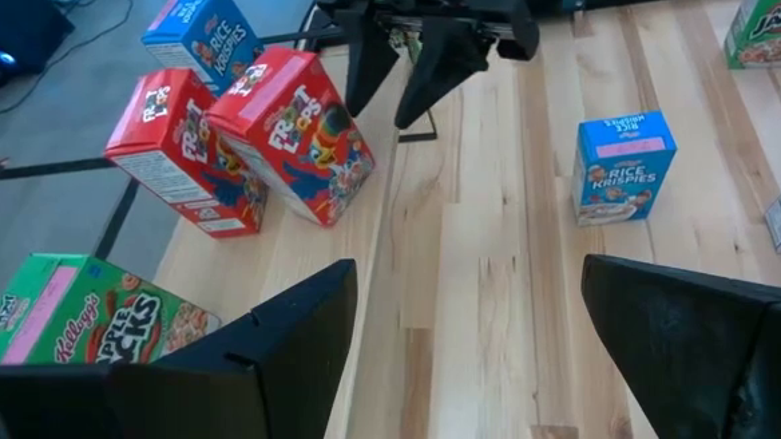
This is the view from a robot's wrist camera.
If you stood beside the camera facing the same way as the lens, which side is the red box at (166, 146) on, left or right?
left
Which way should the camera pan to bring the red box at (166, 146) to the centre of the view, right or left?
left
